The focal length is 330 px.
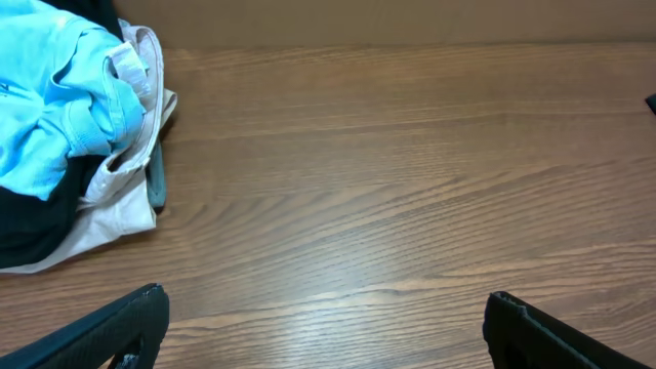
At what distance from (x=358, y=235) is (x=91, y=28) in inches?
12.80

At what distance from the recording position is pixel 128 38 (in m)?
0.371

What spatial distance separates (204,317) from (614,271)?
49.4 centimetres

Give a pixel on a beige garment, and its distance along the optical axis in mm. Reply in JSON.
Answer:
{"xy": [129, 195], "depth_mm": 310}

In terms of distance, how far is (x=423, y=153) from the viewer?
45.9 centimetres

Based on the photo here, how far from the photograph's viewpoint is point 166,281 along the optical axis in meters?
0.336

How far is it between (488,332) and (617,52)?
0.807 metres

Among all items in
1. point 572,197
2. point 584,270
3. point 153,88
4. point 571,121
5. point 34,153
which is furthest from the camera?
point 571,121

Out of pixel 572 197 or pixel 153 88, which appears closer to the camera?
pixel 153 88

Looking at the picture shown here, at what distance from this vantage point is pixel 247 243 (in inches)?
14.41

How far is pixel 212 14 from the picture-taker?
43.7 cm

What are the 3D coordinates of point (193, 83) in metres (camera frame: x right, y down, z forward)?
(-0.187, -0.140, 0.456)

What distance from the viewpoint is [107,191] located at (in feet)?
0.923

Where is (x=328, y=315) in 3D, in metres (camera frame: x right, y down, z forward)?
(0.000, 0.134, 0.344)

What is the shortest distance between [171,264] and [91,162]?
126mm

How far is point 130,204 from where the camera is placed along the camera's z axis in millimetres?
309

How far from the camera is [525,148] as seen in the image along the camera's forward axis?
0.491 meters

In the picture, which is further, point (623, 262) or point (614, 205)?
point (614, 205)
